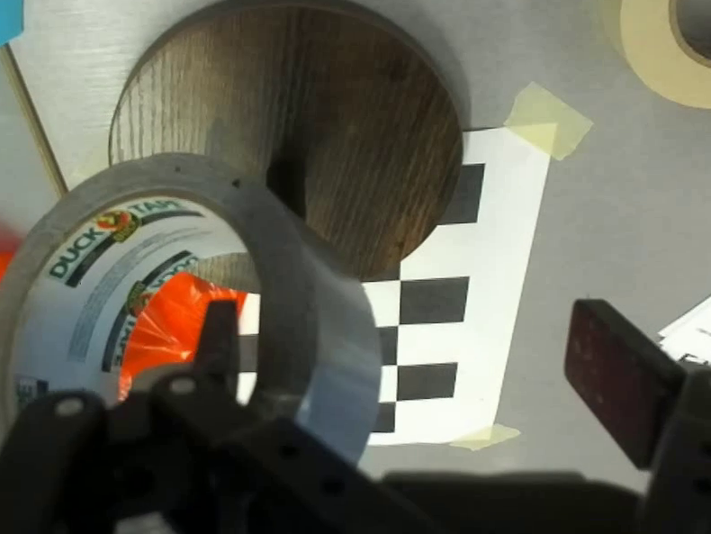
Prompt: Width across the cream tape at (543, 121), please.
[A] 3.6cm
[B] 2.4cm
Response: [B]

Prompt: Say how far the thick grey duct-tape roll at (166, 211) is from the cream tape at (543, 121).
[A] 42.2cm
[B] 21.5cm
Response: [B]

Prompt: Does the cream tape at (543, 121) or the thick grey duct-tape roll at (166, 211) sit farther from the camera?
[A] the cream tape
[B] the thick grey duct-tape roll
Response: [A]

